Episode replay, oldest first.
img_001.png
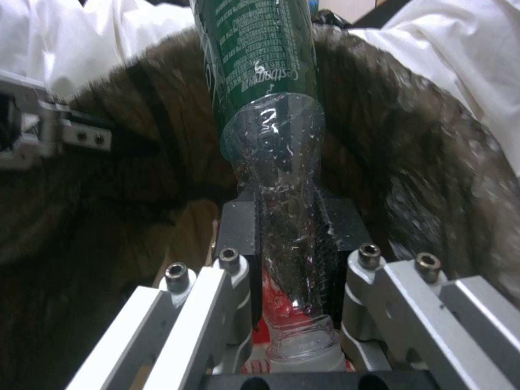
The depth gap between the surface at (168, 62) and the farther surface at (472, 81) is 11.5 centimetres.
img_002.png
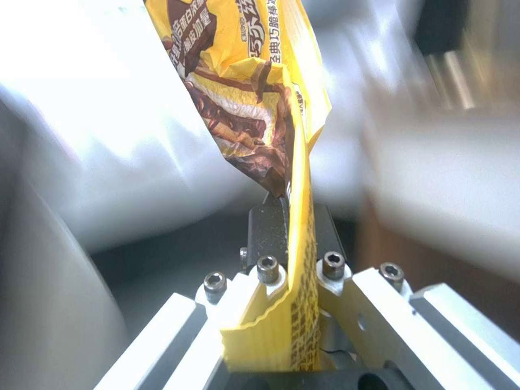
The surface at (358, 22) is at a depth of 39.3 centimetres.
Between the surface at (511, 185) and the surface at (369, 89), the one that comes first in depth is the surface at (511, 185).
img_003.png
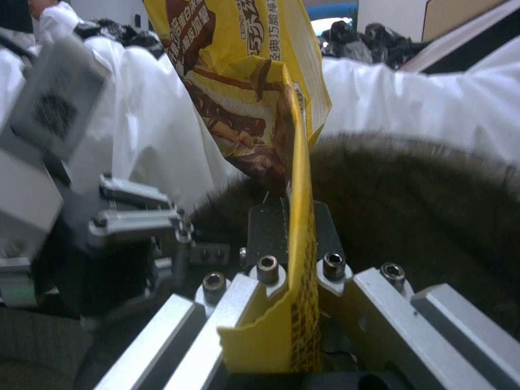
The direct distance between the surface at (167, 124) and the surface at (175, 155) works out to 3.1 centimetres.
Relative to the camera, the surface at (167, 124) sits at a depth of 32.2 centimetres.
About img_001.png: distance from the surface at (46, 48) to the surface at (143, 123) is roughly 21.5 centimetres
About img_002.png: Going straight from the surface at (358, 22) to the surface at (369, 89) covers 7.8 centimetres.
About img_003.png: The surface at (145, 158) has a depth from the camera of 31.2 centimetres.
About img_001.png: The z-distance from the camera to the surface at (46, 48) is 32.1 centimetres.
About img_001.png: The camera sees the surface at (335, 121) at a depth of 22.7 centimetres.
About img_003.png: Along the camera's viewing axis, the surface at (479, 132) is 30.5 centimetres out.
